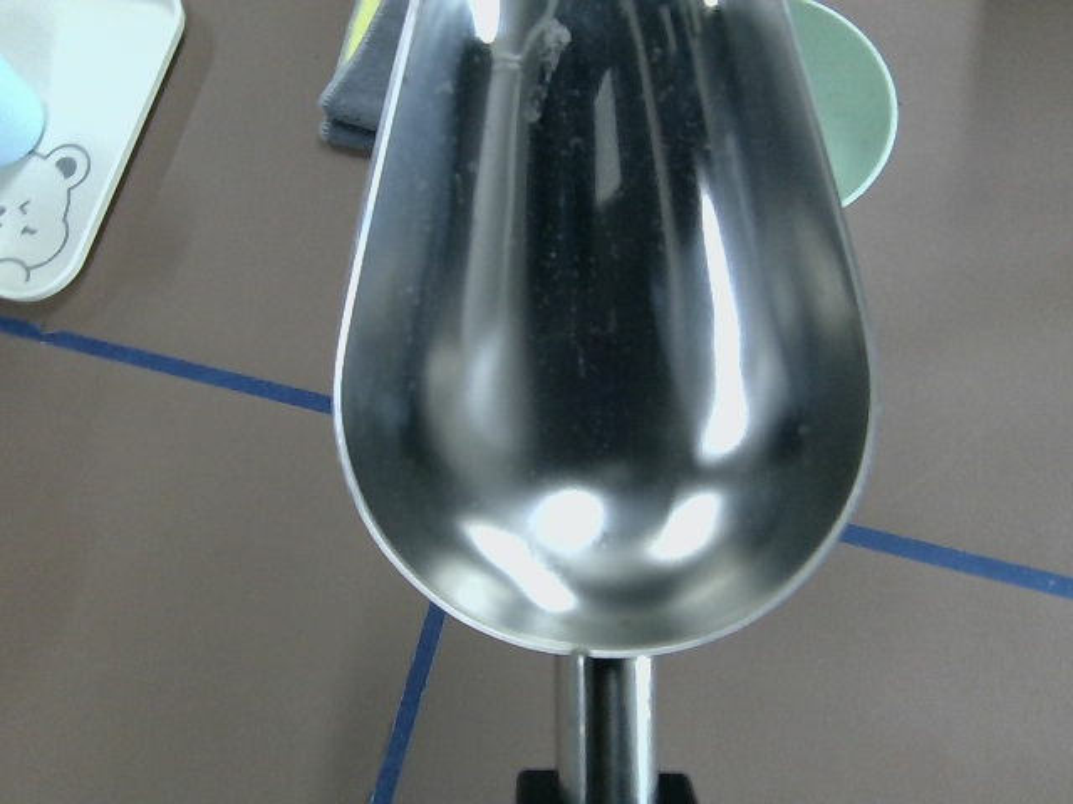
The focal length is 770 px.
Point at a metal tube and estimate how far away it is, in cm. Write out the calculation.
Pixel: (609, 766)
Edges: (559, 729), (653, 729)
Apparent size = 653 - 559 = 94 px
Physical size: about 1.6 cm
Depth = focal length * physical size / apparent size = 770 * 1.6 / 94 = 13.1 cm
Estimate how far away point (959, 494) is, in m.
0.382
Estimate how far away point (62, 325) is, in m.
0.437
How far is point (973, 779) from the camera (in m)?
0.353
